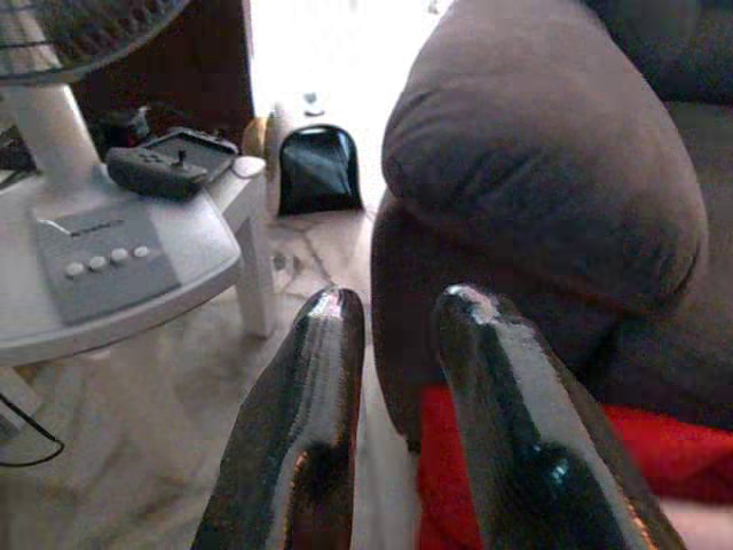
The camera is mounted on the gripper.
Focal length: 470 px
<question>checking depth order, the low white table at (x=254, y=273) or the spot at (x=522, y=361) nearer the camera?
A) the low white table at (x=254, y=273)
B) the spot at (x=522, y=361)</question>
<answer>B</answer>
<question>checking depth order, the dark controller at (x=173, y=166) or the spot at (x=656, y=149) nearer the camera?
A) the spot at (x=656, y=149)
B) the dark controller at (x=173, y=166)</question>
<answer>A</answer>
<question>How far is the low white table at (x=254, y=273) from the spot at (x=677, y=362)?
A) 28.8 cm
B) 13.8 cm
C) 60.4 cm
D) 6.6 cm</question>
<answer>C</answer>
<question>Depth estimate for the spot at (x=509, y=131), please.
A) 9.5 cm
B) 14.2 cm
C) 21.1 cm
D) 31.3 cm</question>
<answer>D</answer>
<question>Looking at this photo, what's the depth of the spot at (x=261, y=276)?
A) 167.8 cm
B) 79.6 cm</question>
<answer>B</answer>
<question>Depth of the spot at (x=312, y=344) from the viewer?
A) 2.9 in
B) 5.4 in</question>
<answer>A</answer>
